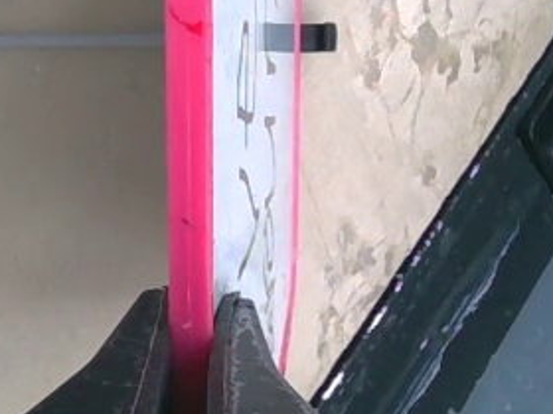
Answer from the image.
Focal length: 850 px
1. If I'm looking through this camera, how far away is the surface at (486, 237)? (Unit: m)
Estimated at 0.543m.
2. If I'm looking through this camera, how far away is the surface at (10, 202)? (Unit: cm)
32.4cm.
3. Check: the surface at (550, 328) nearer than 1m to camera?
Yes
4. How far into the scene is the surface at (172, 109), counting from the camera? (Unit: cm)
Roughly 11.5cm.
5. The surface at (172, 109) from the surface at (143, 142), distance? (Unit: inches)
~9.8in
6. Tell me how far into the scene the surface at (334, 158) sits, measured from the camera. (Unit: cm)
44.4cm from the camera.
